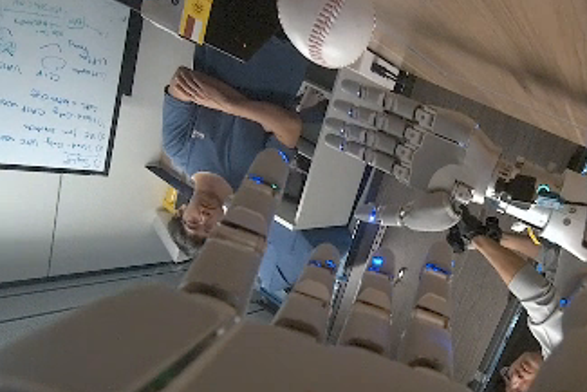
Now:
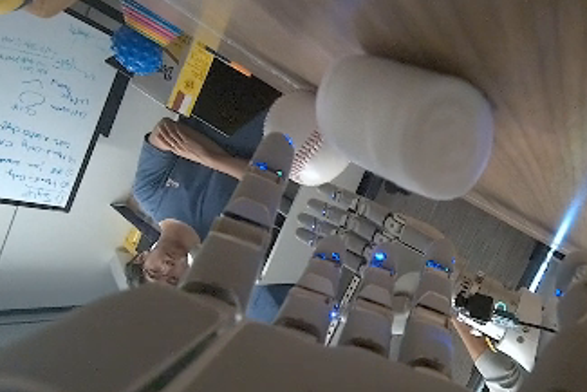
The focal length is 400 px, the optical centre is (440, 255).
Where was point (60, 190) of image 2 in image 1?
[96, 154]
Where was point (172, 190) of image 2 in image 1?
[199, 142]
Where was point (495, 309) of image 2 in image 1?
[539, 191]
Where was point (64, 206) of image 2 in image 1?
[102, 170]
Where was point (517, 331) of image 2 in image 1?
[563, 212]
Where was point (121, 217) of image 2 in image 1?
[156, 177]
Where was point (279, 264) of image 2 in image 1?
[310, 208]
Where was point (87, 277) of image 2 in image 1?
[135, 238]
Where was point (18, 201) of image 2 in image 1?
[61, 168]
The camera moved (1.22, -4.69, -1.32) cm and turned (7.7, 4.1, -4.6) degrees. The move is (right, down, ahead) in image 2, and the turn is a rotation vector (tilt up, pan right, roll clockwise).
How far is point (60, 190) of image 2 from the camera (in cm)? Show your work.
Same point in image 1: (96, 154)
Lens distortion: small, but non-square pixels can throw off triangulation
Depth by eye ≈ 173.4 cm
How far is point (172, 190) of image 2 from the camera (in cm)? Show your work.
Same point in image 1: (199, 142)
Lens distortion: small, but non-square pixels can throw off triangulation
Depth by eye ≈ 151.5 cm
